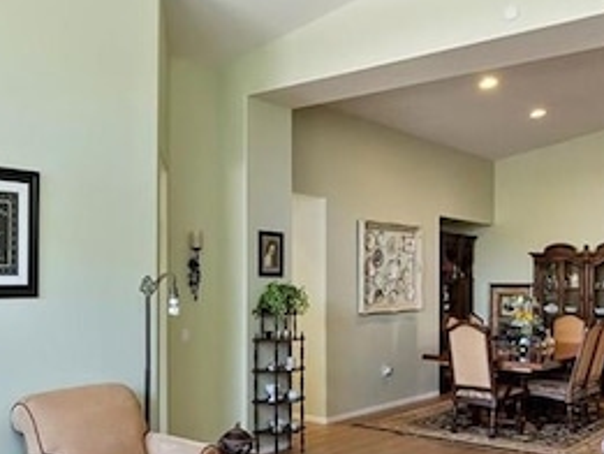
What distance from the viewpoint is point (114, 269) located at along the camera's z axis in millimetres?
4099

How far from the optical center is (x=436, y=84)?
7.14 metres

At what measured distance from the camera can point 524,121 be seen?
29.0 feet

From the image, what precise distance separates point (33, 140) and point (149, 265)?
101 cm

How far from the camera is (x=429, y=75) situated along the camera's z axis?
5.32 m

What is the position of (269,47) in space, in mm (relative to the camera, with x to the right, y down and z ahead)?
(-265, -1354, 5693)

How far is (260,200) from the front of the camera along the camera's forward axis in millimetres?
6072

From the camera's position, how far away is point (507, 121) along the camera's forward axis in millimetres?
8744

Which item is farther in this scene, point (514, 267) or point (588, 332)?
point (514, 267)

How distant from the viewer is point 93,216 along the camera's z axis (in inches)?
158

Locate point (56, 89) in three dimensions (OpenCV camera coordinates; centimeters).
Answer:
(-131, -73, 385)

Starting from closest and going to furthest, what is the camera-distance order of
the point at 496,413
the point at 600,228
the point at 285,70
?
1. the point at 285,70
2. the point at 496,413
3. the point at 600,228

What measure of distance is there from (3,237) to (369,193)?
4.99m

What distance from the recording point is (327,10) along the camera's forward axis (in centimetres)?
526

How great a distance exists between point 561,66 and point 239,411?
4210 millimetres

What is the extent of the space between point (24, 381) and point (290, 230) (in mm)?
3181

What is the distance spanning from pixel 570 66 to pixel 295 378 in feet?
12.3

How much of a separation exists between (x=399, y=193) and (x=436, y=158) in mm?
968

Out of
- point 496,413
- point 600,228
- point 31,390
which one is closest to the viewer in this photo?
point 31,390

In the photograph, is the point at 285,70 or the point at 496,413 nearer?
the point at 285,70

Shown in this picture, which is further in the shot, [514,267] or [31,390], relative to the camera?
[514,267]

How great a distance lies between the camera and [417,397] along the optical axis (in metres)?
8.75

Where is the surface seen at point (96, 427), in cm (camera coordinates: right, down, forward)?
(-104, 101, 359)
